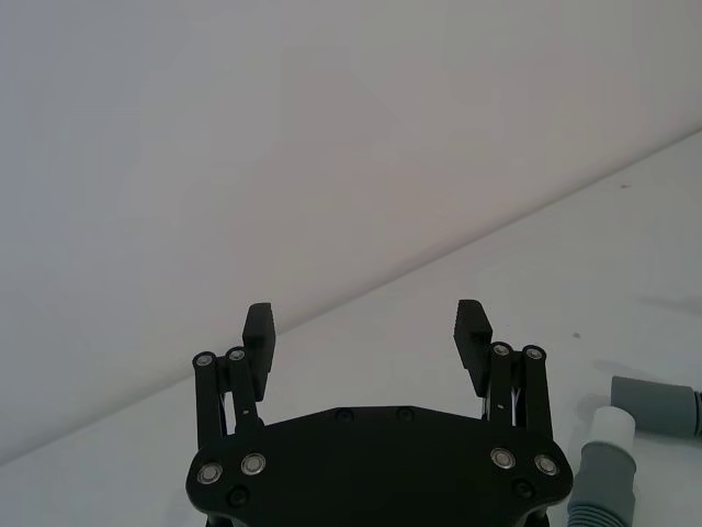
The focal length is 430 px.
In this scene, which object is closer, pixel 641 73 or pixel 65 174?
pixel 65 174

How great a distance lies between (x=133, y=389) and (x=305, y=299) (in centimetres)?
20.4

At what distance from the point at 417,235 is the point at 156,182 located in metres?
0.30

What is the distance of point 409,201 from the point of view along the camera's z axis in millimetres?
510

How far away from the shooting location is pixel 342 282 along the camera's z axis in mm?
508

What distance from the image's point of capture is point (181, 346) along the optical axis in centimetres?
45.0

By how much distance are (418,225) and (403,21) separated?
0.729 feet

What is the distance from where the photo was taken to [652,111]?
0.62 m

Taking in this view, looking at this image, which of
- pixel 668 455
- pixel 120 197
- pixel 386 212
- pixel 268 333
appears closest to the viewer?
pixel 268 333

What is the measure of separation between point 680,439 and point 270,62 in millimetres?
401

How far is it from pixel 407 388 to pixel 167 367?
0.839 ft

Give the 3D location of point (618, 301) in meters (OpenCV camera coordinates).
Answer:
(0.241, 0.033, 0.384)

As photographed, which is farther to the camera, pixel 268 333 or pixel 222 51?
pixel 222 51

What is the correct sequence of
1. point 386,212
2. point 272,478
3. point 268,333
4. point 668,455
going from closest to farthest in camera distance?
point 272,478, point 268,333, point 668,455, point 386,212

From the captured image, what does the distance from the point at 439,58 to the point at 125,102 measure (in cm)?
30.6

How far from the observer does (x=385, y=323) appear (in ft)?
1.53

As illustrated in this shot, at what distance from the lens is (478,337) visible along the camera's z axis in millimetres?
154

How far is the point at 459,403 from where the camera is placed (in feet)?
1.12

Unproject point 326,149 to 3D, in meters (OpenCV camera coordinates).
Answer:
(-0.024, -0.114, 0.428)

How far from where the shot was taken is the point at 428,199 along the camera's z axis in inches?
20.53

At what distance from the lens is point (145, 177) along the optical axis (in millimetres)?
358

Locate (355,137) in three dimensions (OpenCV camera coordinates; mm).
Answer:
(6, -129, 439)

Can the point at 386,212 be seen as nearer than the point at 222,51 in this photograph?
No
